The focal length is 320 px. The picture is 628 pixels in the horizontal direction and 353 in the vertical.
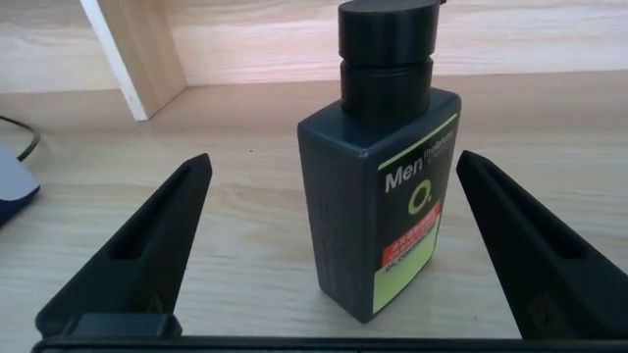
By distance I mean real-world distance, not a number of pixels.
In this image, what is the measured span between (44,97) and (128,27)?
24.8cm

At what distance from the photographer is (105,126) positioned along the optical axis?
38.9 cm

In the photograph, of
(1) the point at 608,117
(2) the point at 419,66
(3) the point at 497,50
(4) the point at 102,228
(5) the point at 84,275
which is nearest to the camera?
(5) the point at 84,275

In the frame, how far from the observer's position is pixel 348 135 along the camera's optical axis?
11.5 centimetres

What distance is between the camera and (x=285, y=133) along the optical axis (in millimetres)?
326

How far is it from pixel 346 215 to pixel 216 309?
0.105 metres

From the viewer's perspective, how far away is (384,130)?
11.5 cm

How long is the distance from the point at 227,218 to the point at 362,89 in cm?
16.1

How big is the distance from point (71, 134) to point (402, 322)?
0.417 metres

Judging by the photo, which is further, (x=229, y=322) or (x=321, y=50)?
(x=321, y=50)

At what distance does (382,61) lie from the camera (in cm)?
10.6

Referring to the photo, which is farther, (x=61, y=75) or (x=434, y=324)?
(x=61, y=75)

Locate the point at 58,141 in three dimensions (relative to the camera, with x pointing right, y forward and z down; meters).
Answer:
(-0.295, 0.369, -0.046)

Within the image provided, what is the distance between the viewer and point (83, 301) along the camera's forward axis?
6.6 cm

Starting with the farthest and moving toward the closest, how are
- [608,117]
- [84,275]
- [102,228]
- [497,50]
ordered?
1. [497,50]
2. [608,117]
3. [102,228]
4. [84,275]

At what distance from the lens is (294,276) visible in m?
0.195

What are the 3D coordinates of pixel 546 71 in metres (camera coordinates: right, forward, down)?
(0.270, 0.372, -0.129)

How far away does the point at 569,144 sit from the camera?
26.8 centimetres

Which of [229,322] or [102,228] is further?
[102,228]

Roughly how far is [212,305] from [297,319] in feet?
0.167

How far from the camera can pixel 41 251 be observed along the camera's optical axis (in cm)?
23.1

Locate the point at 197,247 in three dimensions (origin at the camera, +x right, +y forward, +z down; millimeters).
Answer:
(-79, 220, 45)

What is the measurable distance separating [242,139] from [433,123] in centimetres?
23.5
